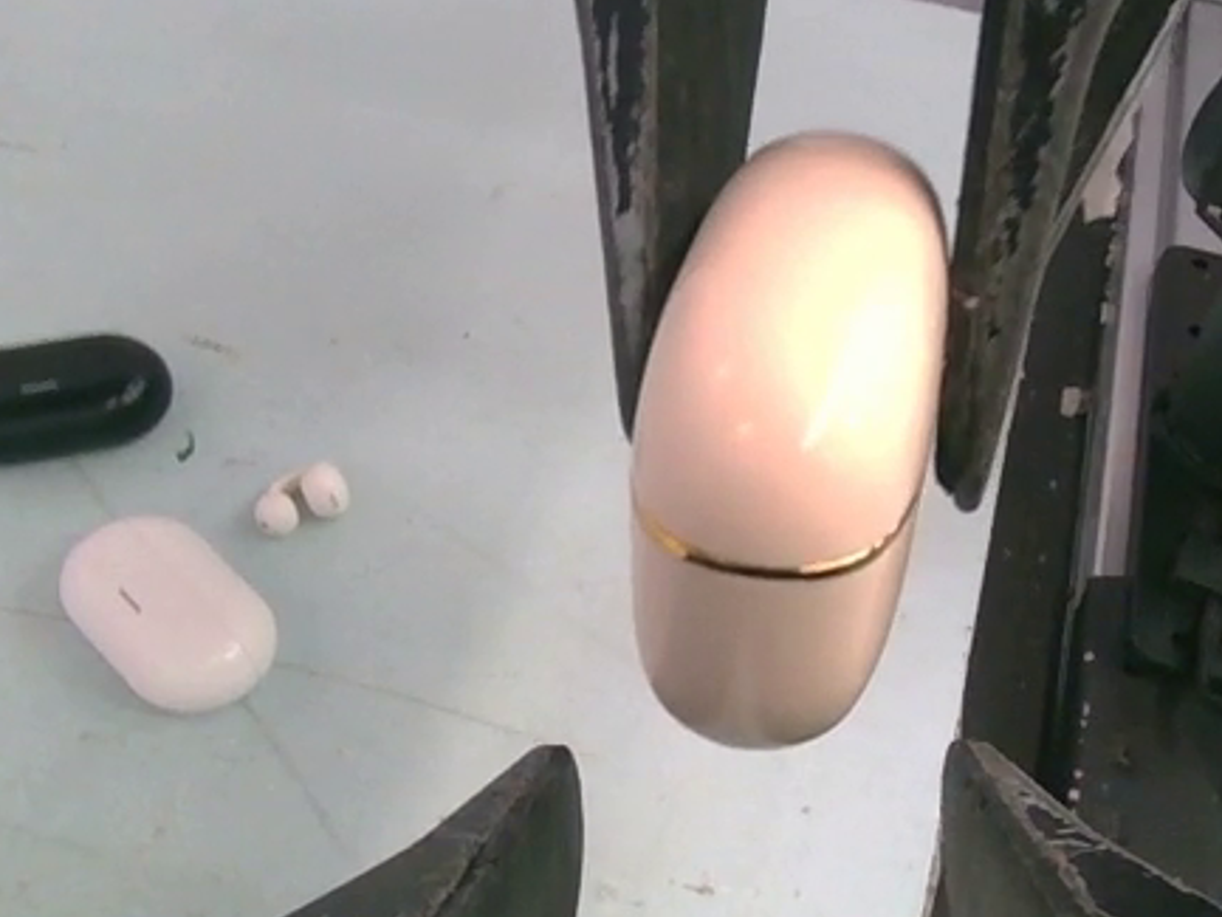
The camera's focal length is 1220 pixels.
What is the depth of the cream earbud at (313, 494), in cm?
35.4
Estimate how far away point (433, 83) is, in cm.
50.2
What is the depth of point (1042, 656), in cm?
37.3
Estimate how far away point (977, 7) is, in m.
0.607
